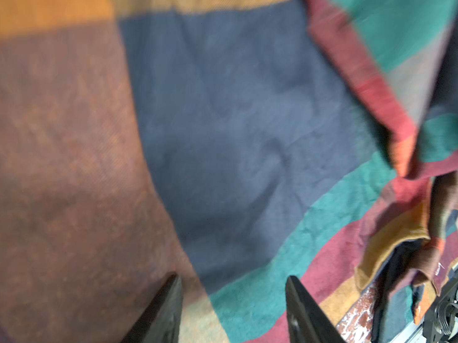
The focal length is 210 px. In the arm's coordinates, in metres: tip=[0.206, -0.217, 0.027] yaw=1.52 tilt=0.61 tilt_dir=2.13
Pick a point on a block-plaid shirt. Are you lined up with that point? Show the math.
Block-plaid shirt: at (234, 279)
Spot straight below the gripper: (218, 273)
Gap right in the picture ≈ 0.008 m
Gap up in the picture ≈ -0.006 m
Picture right, in the arm's axes = (cos(yaw), sin(yaw)) = (cos(1.52), sin(1.52)) = (0.051, 0.999)
Picture up, in the arm's axes = (-sin(yaw), cos(yaw)) = (-0.999, 0.051)
Move = gap right × picture right + gap up × picture up = 0.008 × (0.051, 0.999) + (-0.006) × (-0.999, 0.051) = (0.006, 0.008) m
Goal = tip + move = (0.206, -0.217) + (0.006, 0.008) = (0.212, -0.209) m
Distance to move = √(0.006² + 0.008²) = 0.010 m
Lined up (within 0.02 m)? 0.010 < 0.02, so yes
